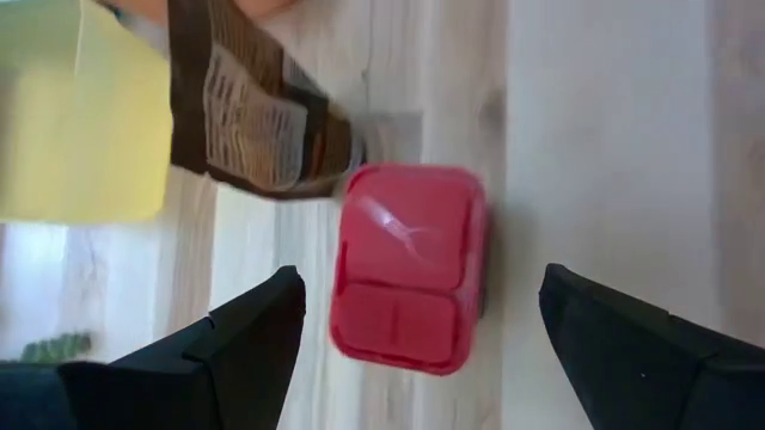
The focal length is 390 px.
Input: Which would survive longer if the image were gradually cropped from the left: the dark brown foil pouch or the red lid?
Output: The red lid.
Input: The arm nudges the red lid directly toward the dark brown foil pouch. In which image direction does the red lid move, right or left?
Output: Left.
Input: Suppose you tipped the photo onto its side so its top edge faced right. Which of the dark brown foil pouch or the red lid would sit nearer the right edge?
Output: The dark brown foil pouch.
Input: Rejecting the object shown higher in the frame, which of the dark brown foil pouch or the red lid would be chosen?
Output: The red lid.
